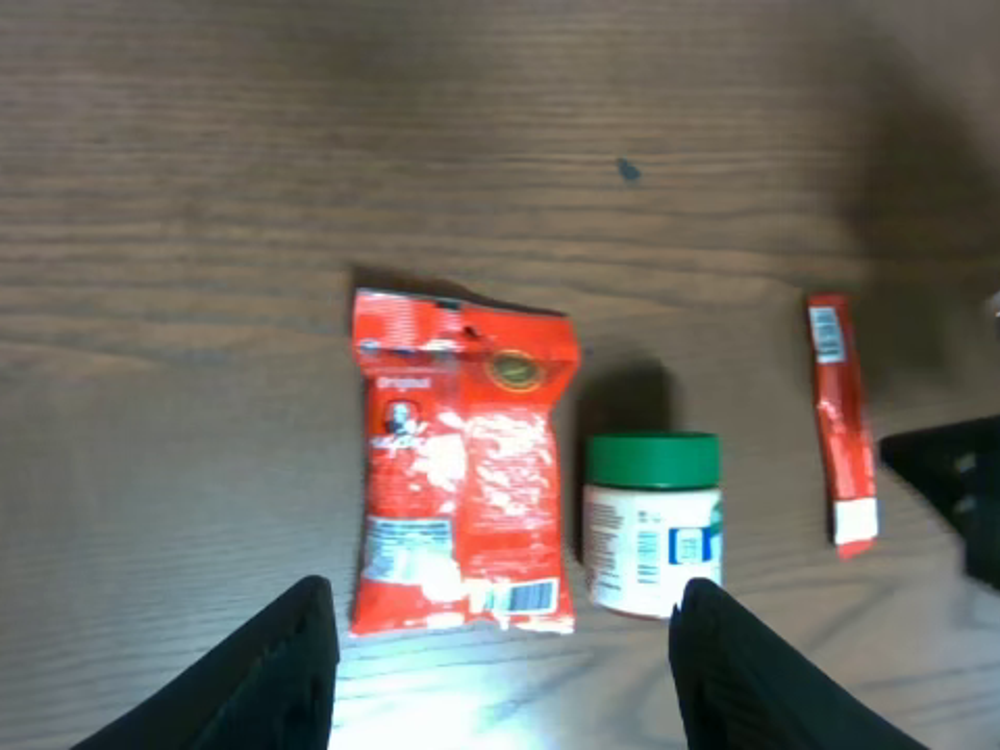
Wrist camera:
### With image x growing to the right, if the target is the thin red crinkly packet at column 467, row 365 and the gripper is at the barcode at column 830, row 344, is the error (target x minus gripper x) negative or positive?
negative

### Does the barcode fall inside the right half of the frame?
yes

